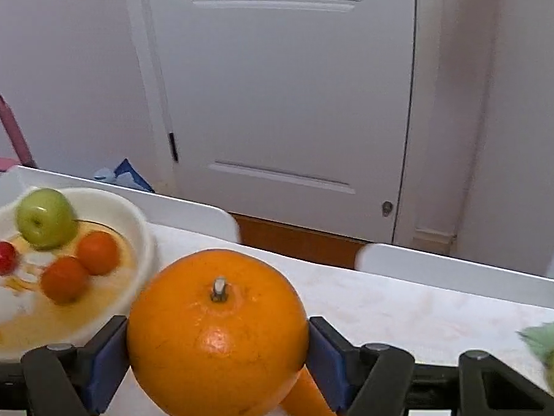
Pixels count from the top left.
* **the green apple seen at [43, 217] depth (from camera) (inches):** 15
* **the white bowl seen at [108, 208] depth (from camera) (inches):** 16
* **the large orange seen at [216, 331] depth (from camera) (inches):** 5
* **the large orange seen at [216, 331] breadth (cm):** 5
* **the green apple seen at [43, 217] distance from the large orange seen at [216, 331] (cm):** 31
